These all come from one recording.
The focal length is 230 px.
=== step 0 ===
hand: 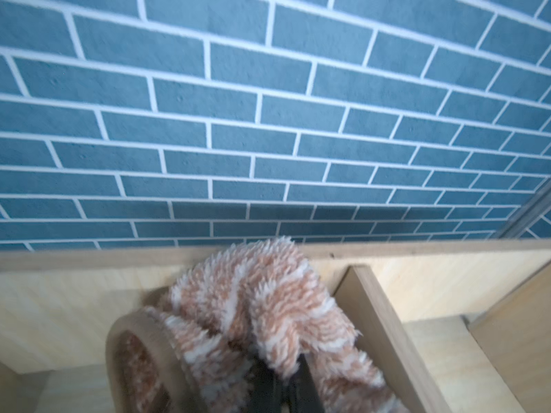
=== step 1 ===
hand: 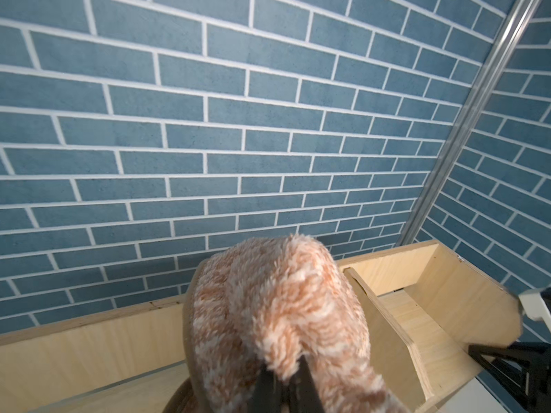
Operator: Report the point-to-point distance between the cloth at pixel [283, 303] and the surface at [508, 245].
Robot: 72.2 cm.
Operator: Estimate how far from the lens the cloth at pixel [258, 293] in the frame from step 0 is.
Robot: 8.2 cm.
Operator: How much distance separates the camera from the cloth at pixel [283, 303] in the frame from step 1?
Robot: 8.0 cm.
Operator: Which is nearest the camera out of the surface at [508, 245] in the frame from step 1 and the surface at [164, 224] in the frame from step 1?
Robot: The surface at [164, 224] in the frame from step 1.
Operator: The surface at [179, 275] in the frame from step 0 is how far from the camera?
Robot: 11.3 cm.
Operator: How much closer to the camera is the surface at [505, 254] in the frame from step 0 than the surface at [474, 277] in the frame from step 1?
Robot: 16.2 cm.
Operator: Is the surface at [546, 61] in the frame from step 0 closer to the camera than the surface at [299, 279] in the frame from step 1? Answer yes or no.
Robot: No.
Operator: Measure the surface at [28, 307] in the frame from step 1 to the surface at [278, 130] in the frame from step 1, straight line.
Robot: 53.6 cm.
